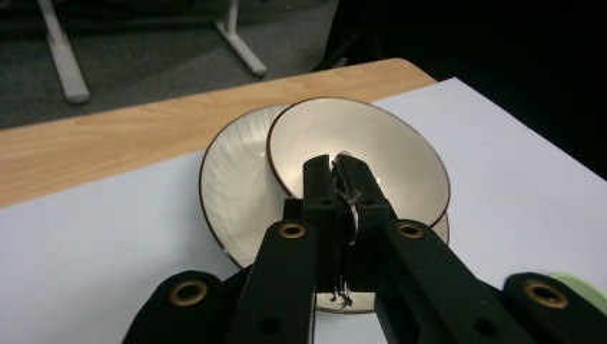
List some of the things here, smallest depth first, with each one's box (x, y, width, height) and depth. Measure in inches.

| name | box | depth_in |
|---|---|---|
| white paper sheet | [0, 79, 607, 265] | 7.0 |
| white plate | [266, 97, 184, 129] | 8.6 |
| white plate | [199, 105, 89, 163] | 8.7 |
| green plastic object | [550, 272, 57, 43] | 9.5 |
| gray metal table leg | [37, 0, 53, 105] | 43.9 |
| gray metal table leg | [216, 0, 50, 76] | 64.5 |

